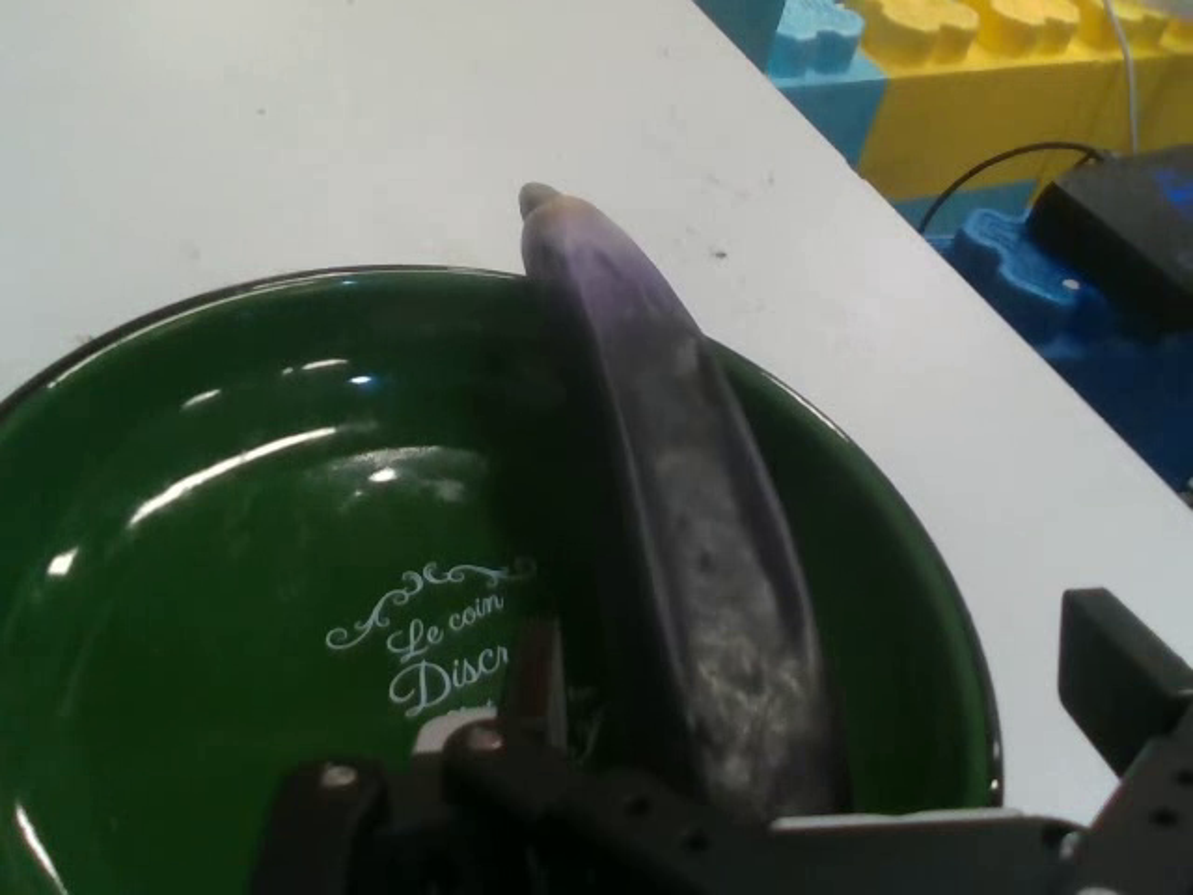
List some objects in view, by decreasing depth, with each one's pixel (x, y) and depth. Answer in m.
1. yellow toy block: [1033, 69]; 1.160 m
2. blue toy block: [1139, 379]; 0.854 m
3. black box: [1126, 224]; 0.807 m
4. green bowl: [250, 534]; 0.265 m
5. purple eggplant: [716, 674]; 0.215 m

